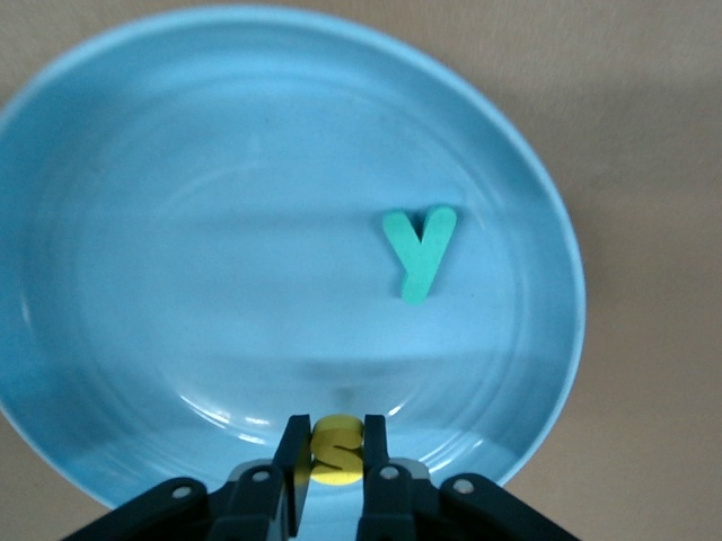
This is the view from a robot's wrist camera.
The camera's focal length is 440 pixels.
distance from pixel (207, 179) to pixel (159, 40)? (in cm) 4.2cm
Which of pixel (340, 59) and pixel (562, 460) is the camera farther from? Pixel (562, 460)
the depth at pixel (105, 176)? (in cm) 13.3cm
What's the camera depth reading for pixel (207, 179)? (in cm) 13.8cm
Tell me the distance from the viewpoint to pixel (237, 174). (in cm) 13.8cm
